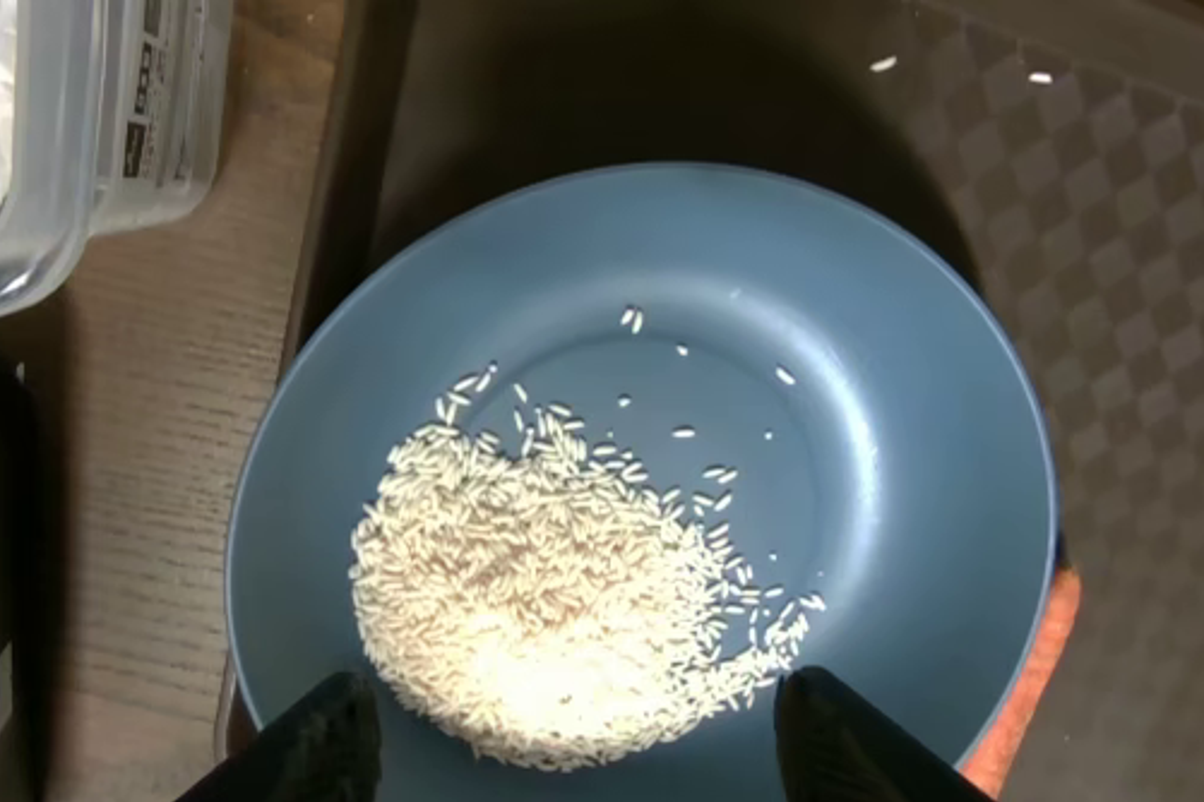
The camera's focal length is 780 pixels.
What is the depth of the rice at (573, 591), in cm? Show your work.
Physical size ≈ 10.1 cm
Opposite edges: (485, 755), (641, 466)
Apparent size = √((641 - 485)² + (755 - 466)²) = 328 px
Depth = focal length · physical size / apparent size = 780 · 10.1 / 328 = 24.0 cm
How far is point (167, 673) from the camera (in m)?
0.23
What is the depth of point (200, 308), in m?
0.20
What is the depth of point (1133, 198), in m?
0.23
